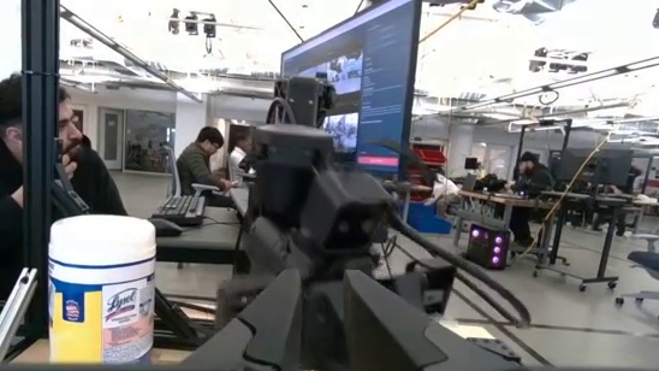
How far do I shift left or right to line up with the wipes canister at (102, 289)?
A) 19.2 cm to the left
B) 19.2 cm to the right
A
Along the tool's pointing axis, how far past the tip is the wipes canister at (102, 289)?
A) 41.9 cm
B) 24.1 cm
B
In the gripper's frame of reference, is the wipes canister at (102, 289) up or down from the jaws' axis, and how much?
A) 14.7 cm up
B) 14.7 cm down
B
